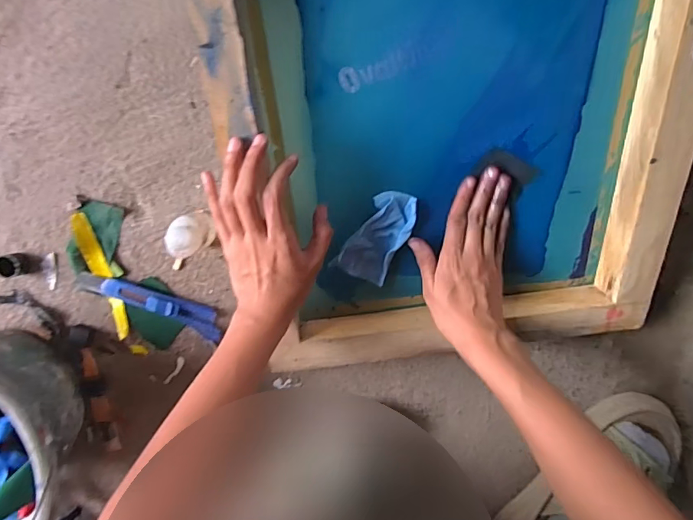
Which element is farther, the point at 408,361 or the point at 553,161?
the point at 408,361

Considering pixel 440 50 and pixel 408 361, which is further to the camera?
pixel 408 361

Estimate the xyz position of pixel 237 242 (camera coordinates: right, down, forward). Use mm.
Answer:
(-89, -14, 359)

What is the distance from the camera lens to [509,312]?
451 millimetres

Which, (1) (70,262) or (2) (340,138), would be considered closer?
(2) (340,138)

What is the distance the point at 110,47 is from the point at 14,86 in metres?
0.108

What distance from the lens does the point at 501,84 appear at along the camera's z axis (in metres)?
0.384

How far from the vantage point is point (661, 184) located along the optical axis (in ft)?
1.279

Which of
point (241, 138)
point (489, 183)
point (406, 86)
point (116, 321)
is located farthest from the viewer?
point (116, 321)

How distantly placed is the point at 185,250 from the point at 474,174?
0.267 m

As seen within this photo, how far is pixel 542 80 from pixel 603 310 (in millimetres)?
225

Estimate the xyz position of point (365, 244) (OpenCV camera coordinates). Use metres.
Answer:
(0.017, -0.015, 0.434)

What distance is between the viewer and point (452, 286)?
1.358 feet

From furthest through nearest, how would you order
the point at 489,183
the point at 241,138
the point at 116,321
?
1. the point at 116,321
2. the point at 489,183
3. the point at 241,138

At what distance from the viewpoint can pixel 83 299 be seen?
0.464 m

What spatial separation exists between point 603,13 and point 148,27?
1.312ft

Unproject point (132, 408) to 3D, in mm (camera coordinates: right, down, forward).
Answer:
(-239, 166, 481)

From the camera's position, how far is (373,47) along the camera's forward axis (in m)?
0.359

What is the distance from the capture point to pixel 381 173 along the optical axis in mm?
405

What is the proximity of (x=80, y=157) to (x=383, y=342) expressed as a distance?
1.187 feet

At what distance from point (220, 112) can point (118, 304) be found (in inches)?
10.09

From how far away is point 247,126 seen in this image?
33.7cm

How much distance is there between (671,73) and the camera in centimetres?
35.0
